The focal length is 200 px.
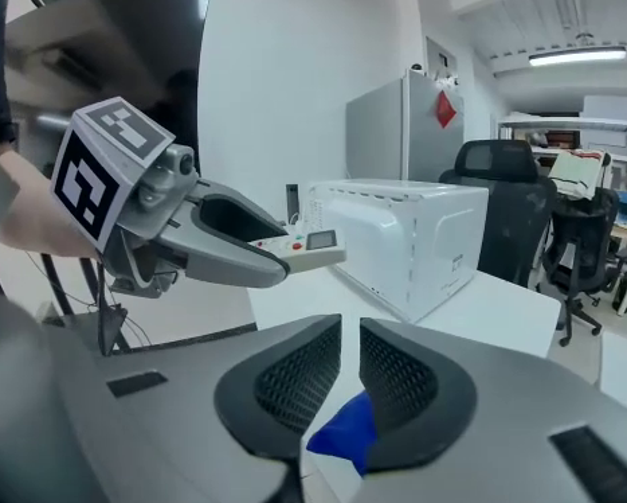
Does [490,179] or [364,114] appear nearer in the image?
[490,179]

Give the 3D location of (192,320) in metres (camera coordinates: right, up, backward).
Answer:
(-0.726, -0.423, -1.166)

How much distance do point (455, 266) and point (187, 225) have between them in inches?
17.99

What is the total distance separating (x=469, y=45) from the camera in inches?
39.60

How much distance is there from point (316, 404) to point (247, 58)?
1344 millimetres

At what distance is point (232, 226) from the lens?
0.208 m

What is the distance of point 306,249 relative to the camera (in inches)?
6.85

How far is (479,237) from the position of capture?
0.404 metres

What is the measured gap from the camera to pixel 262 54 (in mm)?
808

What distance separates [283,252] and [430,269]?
0.275 meters

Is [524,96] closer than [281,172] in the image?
No

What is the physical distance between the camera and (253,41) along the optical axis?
758 millimetres

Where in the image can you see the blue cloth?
(345, 428)

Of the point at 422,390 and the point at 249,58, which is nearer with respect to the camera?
the point at 422,390

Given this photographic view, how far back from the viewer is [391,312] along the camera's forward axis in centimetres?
41.5

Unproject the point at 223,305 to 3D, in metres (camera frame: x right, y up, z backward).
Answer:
(-0.538, -0.329, -1.207)

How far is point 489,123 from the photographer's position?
178.9 cm

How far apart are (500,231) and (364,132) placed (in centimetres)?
86.4
